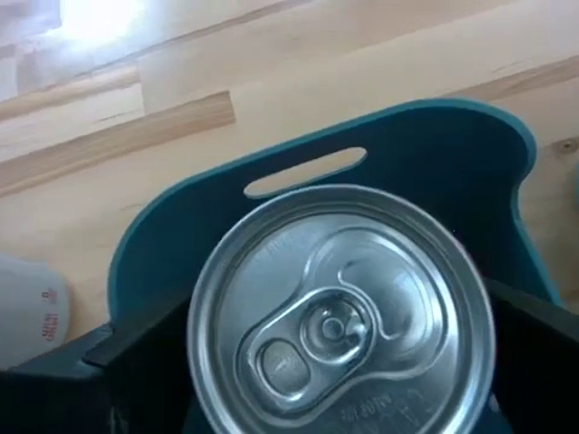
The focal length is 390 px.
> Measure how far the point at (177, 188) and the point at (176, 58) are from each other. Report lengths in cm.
That's roughly 14.9 centimeters.
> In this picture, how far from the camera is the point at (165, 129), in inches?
It's 9.2 inches away.
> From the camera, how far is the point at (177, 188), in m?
I'd estimate 0.132 meters.
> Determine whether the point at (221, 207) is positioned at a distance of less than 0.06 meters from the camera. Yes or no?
No.
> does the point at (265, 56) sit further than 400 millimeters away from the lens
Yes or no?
No.
